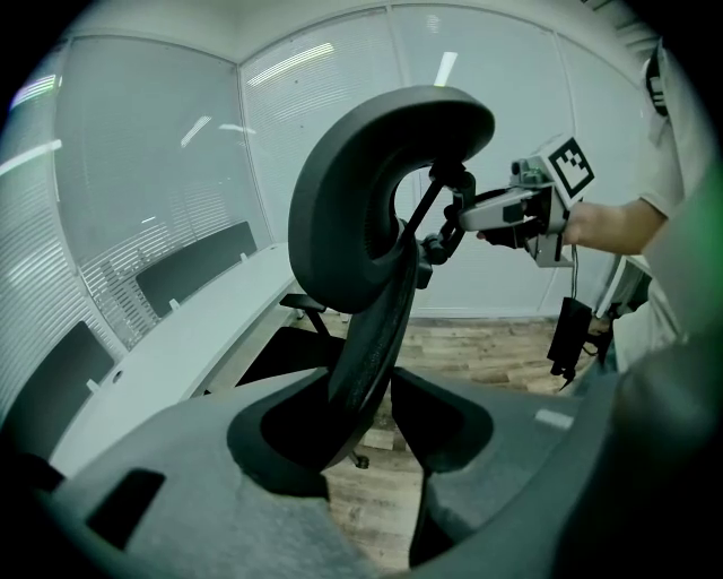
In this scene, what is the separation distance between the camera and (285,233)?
1315mm

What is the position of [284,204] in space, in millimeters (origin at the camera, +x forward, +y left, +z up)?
(1183, 610, 643)

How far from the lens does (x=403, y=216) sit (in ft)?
3.567

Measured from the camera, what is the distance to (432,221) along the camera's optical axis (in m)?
1.071

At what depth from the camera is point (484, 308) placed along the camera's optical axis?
128.1cm

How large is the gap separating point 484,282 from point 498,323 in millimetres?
418

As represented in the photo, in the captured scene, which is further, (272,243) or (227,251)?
(272,243)

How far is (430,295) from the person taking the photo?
1348mm

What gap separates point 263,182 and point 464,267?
1.679 meters

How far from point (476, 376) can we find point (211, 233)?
1912mm

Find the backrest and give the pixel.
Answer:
(366, 340)

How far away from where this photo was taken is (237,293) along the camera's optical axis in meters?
0.675

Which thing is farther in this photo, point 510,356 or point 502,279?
point 502,279

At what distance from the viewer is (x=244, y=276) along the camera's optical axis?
2.695 feet

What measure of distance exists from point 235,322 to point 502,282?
1.665m

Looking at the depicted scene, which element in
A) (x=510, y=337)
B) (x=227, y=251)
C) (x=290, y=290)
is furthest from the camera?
(x=510, y=337)

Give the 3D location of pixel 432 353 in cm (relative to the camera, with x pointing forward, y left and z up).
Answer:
(114.7, -50.8, -48.8)

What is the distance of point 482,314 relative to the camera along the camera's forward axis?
1288mm
